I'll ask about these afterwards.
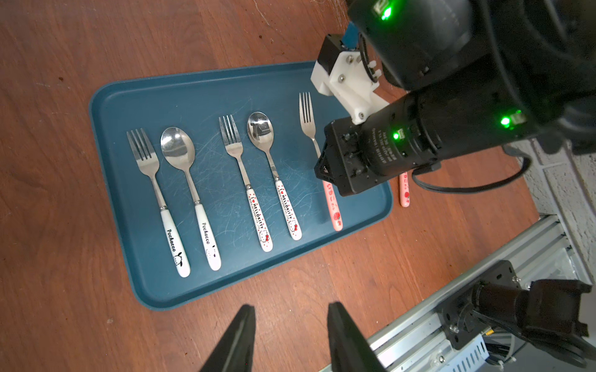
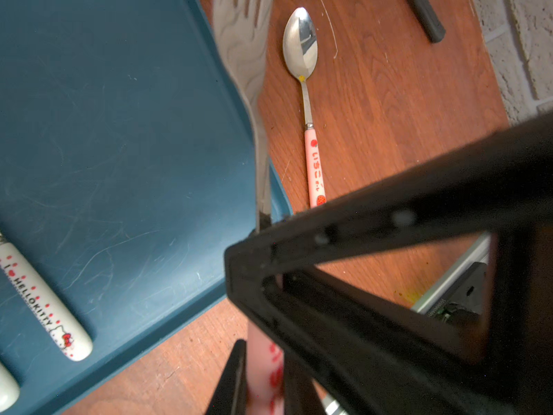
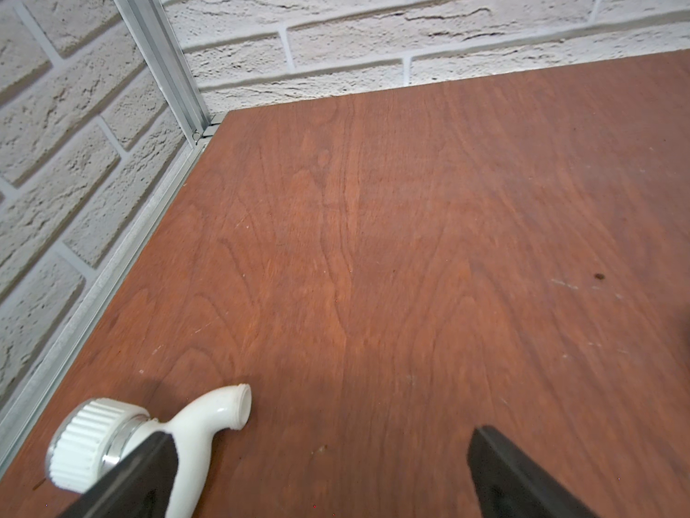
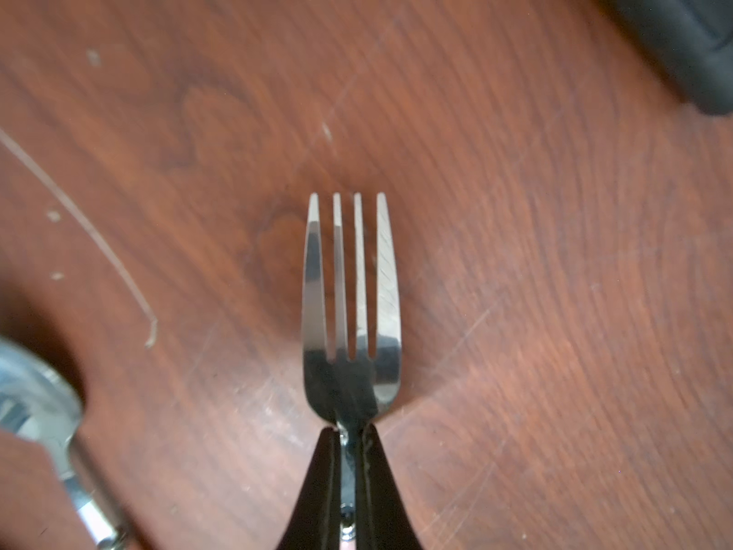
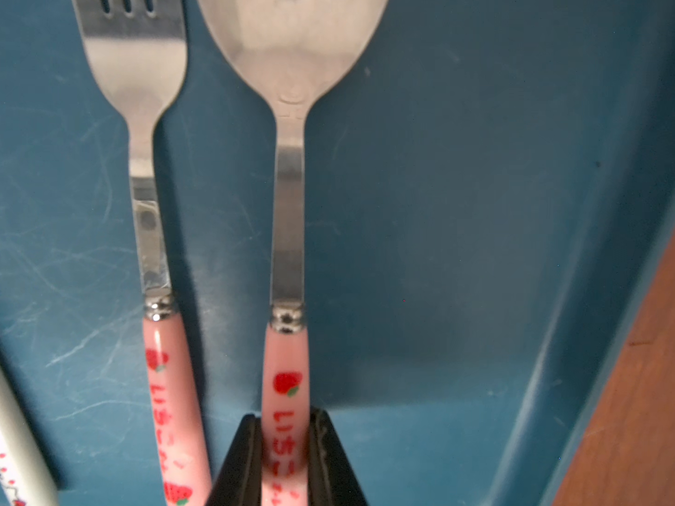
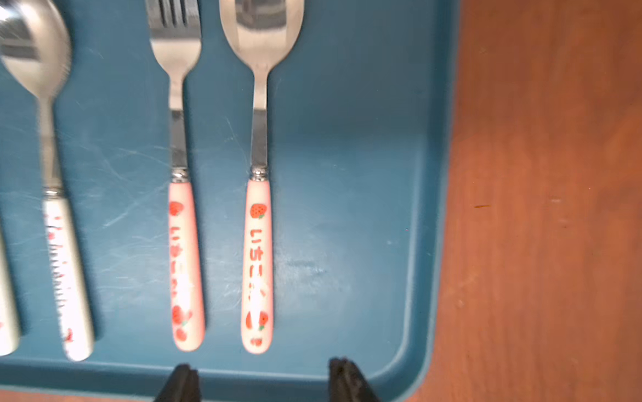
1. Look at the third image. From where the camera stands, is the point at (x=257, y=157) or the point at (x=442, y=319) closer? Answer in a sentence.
Of the point at (x=257, y=157) and the point at (x=442, y=319), nearest the camera position is the point at (x=442, y=319).
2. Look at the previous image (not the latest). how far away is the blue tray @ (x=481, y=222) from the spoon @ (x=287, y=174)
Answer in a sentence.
In the real scene, the spoon @ (x=287, y=174) and the blue tray @ (x=481, y=222) are separated by 54 mm, point to point.
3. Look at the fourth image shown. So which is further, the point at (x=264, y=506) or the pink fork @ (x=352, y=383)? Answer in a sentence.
Of the point at (x=264, y=506) and the pink fork @ (x=352, y=383), the more remote from the camera is the point at (x=264, y=506).
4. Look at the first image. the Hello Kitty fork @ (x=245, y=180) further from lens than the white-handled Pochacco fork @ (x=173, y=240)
yes
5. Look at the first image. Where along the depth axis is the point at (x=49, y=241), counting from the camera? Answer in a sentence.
Along the camera's viewing axis, the point at (x=49, y=241) is 226 mm out.
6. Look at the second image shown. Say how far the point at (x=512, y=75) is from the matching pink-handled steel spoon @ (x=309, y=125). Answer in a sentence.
Taking depth into account, the point at (x=512, y=75) and the matching pink-handled steel spoon @ (x=309, y=125) are 362 mm apart.
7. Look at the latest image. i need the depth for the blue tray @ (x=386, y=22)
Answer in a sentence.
The z-distance from the camera to the blue tray @ (x=386, y=22) is 165 mm.
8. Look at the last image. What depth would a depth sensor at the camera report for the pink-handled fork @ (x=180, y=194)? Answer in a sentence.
The depth of the pink-handled fork @ (x=180, y=194) is 166 mm.
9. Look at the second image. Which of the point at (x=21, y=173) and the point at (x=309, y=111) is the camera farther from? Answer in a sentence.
Seen from the camera, of the point at (x=21, y=173) and the point at (x=309, y=111) the further one is the point at (x=309, y=111).
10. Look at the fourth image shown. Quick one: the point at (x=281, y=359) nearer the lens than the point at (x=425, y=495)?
yes
